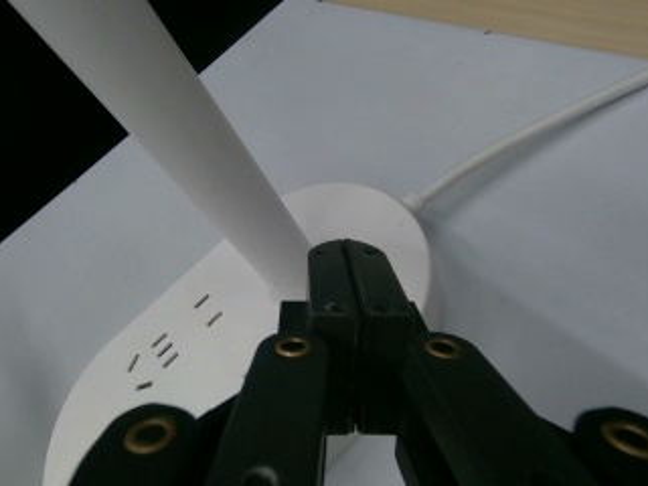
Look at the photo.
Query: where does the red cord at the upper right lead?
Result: the cord is actually white, and it runs from the rounded white base off the right edge of the picture.
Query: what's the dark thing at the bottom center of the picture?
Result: a black robot gripper
Query: I want to know how far the point at 495,163 is from the camera.
Result: 21.6 centimetres
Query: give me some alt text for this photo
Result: a closed black gripper reaches over a white base with a thick post rising from it, on a pale surface.
Query: How much more depth does the point at 385,39 have than the point at 347,165?
Result: 5.8 centimetres
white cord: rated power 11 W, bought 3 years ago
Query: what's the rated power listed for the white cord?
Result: it's listed as 11 W.
